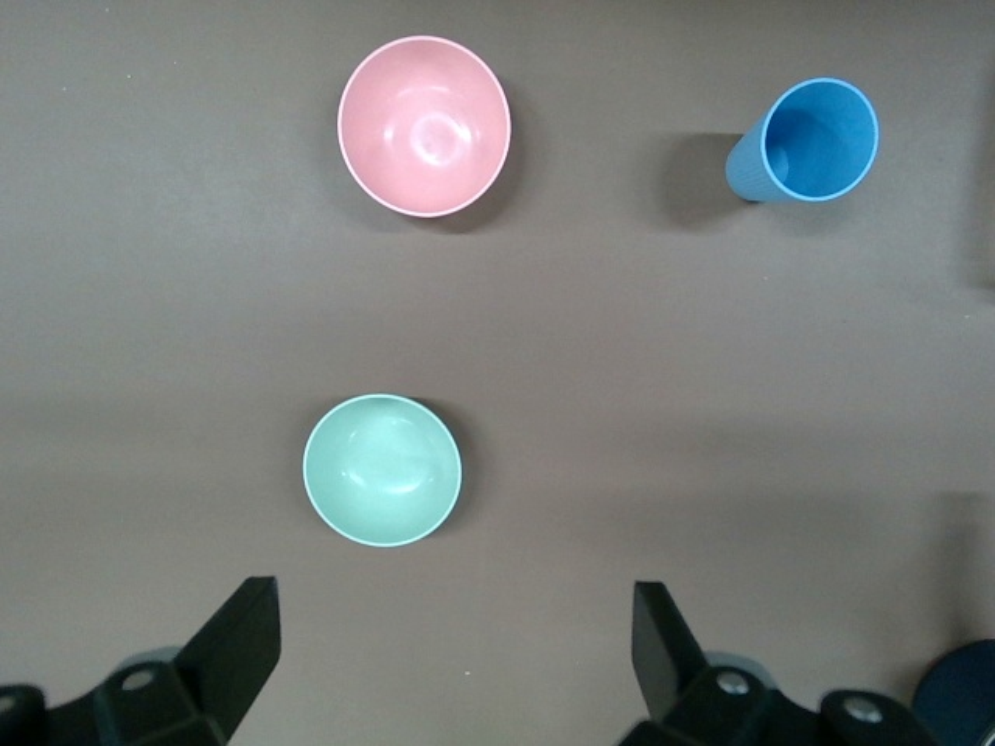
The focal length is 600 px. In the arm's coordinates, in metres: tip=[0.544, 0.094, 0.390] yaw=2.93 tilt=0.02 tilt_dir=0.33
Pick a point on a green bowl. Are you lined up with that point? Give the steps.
Green bowl: pixel (381, 459)
Where the gripper would land: (491, 387)
Error right in the picture ≈ -0.103 m
Error up in the picture ≈ -0.066 m
Picture right, in the arm's axes = (cos(yaw), sin(yaw)) = (cos(2.93), sin(2.93)) = (-0.978, 0.210)
Picture up, in the arm's axes = (-sin(yaw), cos(yaw)) = (-0.210, -0.978)
Move = error right · picture right + error up · picture up = -0.103 · (-0.978, 0.210) + (-0.066) · (-0.210, -0.978) = (0.115, 0.043) m
New position = tip + move = (0.544, 0.094) + (0.115, 0.043) = (0.659, 0.137) m
Length of the move = √(0.115² + 0.043²) = 0.123 m
Lined up (within 0.02 m)? 0.123 ≥ 0.02, so no
